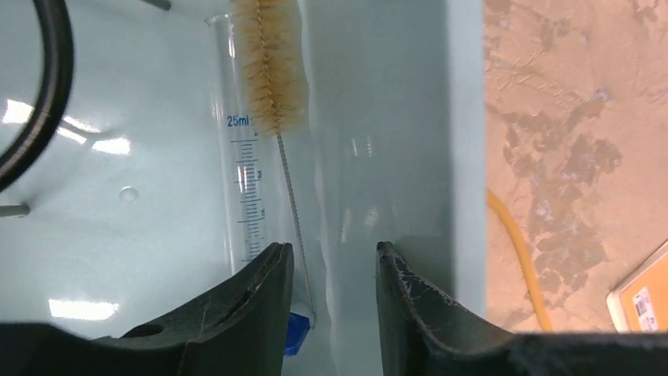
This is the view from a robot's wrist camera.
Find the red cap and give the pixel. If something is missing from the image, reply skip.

skip

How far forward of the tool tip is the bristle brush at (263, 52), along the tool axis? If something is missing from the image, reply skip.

The along-axis distance from the fingertips to the bristle brush at (263, 52) works out to 9.3 centimetres.

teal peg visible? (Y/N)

N

